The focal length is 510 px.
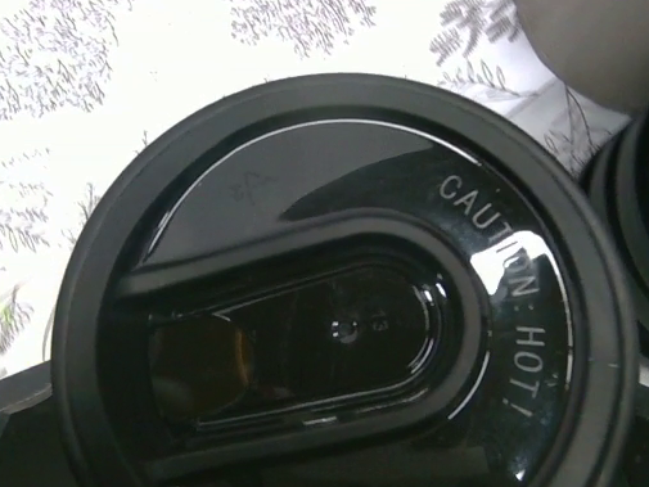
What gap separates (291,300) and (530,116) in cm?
14.6

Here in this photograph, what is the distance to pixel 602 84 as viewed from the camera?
6.90 inches

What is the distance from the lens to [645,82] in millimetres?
165

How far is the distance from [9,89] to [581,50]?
0.20 meters

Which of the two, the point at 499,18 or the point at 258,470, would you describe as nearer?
the point at 258,470

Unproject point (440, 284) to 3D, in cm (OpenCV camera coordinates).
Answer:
(1.7, 0.6, 7.2)

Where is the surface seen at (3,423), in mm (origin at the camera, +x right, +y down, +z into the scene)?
(-46, 26, 71)

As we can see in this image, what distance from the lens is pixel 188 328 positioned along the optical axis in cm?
7.4

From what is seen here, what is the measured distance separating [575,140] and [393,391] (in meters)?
0.15

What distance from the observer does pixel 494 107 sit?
184 millimetres

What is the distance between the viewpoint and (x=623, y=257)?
0.422 feet

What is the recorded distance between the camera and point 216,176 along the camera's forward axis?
8.0 cm

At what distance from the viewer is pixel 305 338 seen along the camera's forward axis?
0.237 ft

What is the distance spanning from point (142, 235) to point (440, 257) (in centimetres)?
4.5

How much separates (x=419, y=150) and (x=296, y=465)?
1.94 inches

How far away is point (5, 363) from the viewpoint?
0.17 metres

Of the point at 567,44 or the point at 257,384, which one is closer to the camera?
the point at 257,384

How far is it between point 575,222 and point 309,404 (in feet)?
0.15

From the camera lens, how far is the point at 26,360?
0.549 ft

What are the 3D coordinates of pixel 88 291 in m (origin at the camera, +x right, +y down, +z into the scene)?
(-0.035, 0.007, 0.074)
